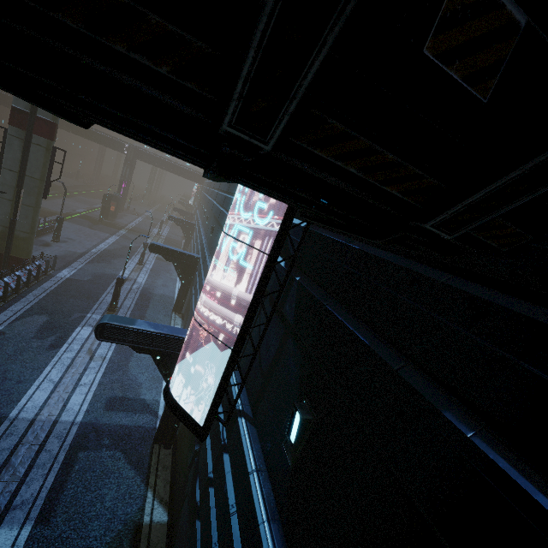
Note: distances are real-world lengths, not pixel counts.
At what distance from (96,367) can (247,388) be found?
11005 millimetres

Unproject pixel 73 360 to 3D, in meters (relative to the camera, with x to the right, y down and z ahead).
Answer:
(-9.73, 4.21, 13.28)

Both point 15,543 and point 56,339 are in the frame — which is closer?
point 15,543

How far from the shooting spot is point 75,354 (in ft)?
45.2

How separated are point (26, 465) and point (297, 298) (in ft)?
34.6

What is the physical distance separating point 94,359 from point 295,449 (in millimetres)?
13866

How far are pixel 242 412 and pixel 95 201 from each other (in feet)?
215

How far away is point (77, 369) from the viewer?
12.8 metres

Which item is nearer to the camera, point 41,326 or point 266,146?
point 266,146

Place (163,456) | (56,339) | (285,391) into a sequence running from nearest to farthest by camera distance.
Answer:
(285,391) < (163,456) < (56,339)

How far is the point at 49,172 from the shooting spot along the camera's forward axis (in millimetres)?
17562

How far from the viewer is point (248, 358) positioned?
21.8 ft

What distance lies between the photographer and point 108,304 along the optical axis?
1930 centimetres

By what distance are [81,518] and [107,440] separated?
102 inches

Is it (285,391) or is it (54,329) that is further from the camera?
(54,329)

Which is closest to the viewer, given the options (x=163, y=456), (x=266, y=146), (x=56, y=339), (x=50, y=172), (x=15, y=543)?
(x=266, y=146)

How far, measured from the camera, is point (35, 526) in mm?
7371

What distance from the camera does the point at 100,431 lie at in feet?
34.4

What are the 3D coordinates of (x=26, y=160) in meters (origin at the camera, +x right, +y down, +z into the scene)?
(-15.20, -6.95, 16.80)

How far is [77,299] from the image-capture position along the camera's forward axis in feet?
60.3

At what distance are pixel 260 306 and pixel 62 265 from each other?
22873 millimetres

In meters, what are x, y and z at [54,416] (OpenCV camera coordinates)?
(-8.28, 5.38, 10.34)

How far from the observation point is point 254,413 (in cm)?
552
